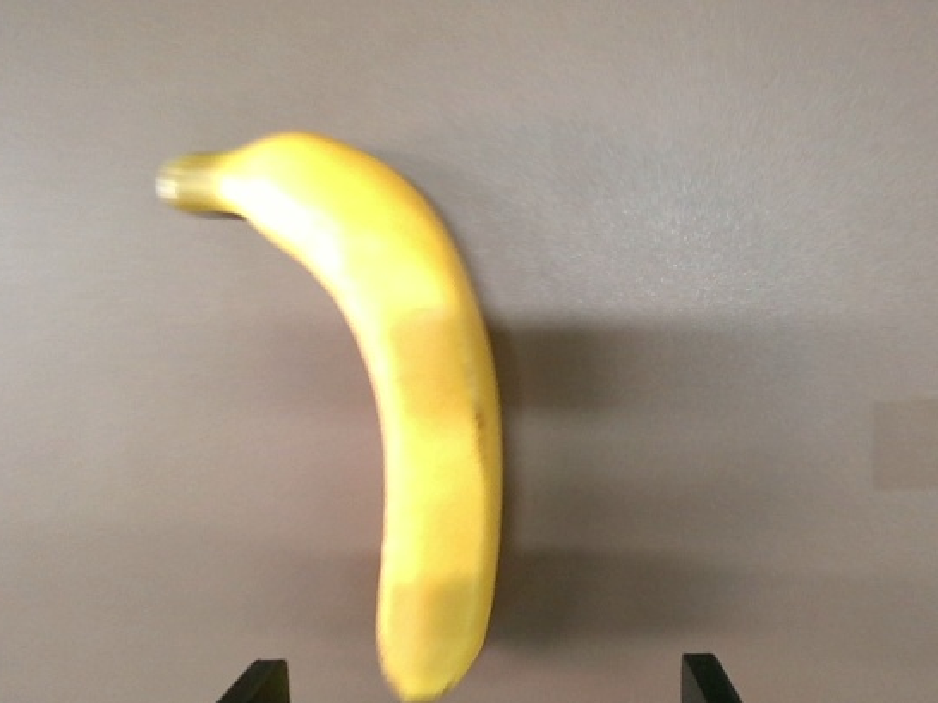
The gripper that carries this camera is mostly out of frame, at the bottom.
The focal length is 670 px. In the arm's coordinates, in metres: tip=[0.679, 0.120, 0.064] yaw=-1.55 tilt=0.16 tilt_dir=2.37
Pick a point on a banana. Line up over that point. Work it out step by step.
Banana: at (337, 207)
Where the gripper would land: (524, 557)
Gap right in the image: about -0.045 m
Gap up in the image: about 0.116 m
Image right, in the arm's axes = (cos(yaw), sin(yaw)) = (cos(-1.55), sin(-1.55)) = (0.021, -1.000)
Image up, in the arm's axes = (-sin(yaw), cos(yaw)) = (1.000, 0.021)
Move = gap right * image right + gap up * image up = -0.045 * (0.021, -1.000) + 0.116 * (1.000, 0.021) = (0.115, 0.047) m
New position = tip + move = (0.679, 0.120) + (0.115, 0.047) = (0.794, 0.167) m
Length of the move = sqrt(0.115^2 + 0.047^2) = 0.124 m
Lined up before the move (within 0.02 m)? 0.124 >= 0.02, so no
